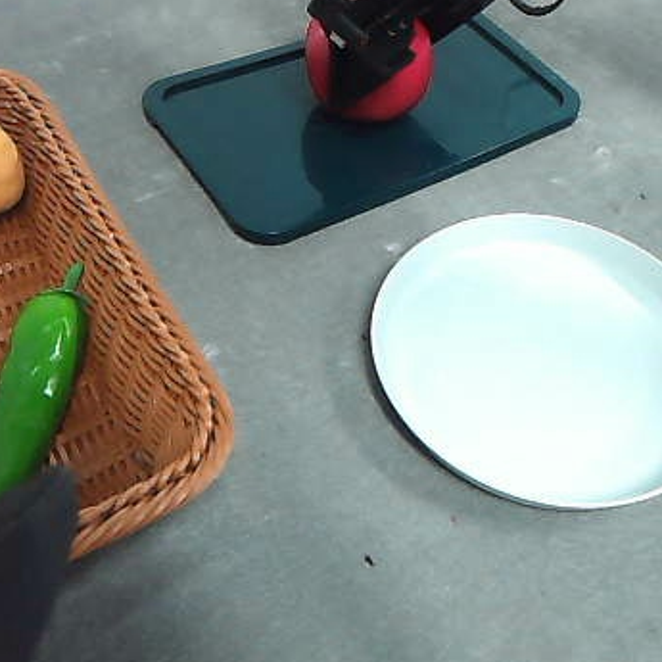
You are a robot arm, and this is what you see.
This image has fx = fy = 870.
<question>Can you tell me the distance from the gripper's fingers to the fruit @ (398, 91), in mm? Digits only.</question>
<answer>444</answer>
